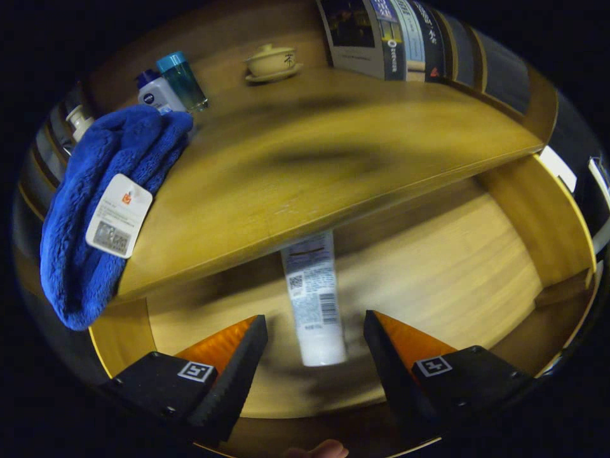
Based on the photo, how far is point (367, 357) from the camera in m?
0.133

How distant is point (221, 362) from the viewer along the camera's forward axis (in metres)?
0.074

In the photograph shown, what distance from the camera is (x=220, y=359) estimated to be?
0.077 meters

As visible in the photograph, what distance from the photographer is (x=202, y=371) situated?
58 millimetres

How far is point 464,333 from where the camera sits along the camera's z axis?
11.8 cm

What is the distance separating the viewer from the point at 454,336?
0.395 feet

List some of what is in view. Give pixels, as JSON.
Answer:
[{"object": "saucer", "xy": [272, 77]}, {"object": "white tag", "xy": [100, 210]}, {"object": "open wooden drawer", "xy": [461, 267]}, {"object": "wooden table", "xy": [309, 158]}]

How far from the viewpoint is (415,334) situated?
8.9cm
